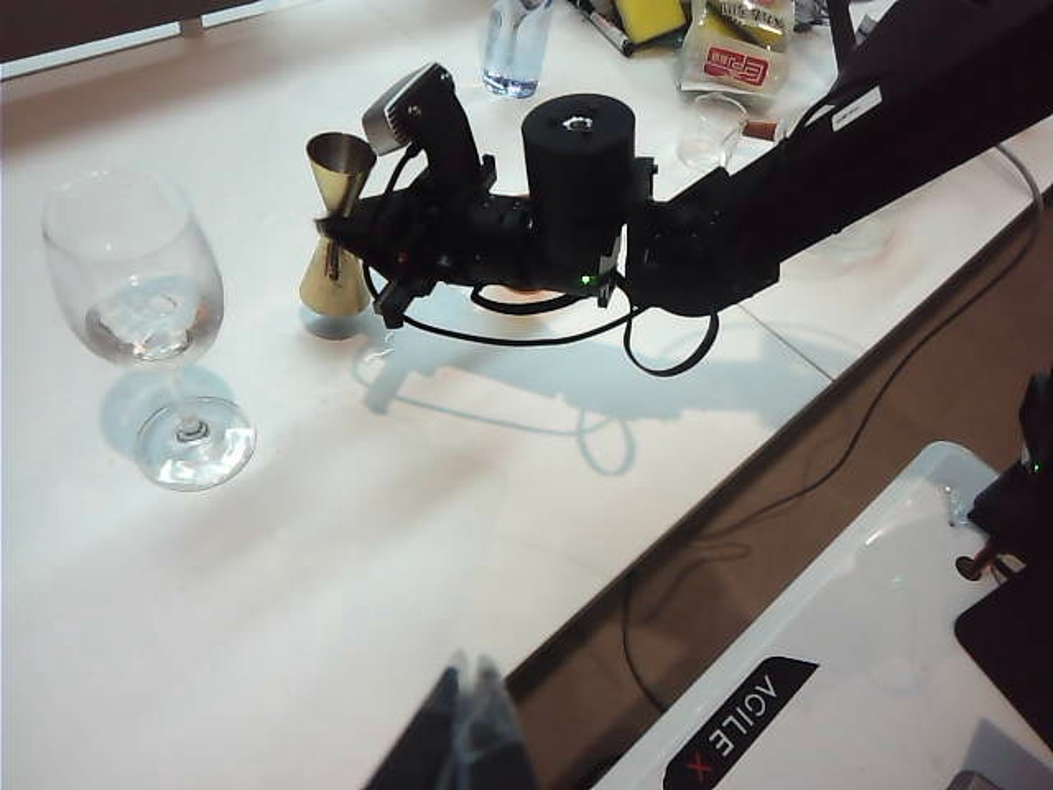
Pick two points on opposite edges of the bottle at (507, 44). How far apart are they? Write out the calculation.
Real size ~ 6.0 cm
Opposite edges: (486, 41), (543, 50)
Apparent size = sqrt((543 - 486)**2 + (50 - 41)**2) = 58 px
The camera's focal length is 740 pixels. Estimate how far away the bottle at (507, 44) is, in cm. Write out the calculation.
Depth = focal length * real size / apparent size = 740 * 6.0 / 58 = 76.6 cm
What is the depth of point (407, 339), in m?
0.598
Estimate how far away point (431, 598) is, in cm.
48.1
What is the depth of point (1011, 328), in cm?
184.9
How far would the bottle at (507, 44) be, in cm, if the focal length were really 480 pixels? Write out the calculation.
Depth = focal length * real size / apparent size = 480 * 6.0 / 58 = 49.7 cm
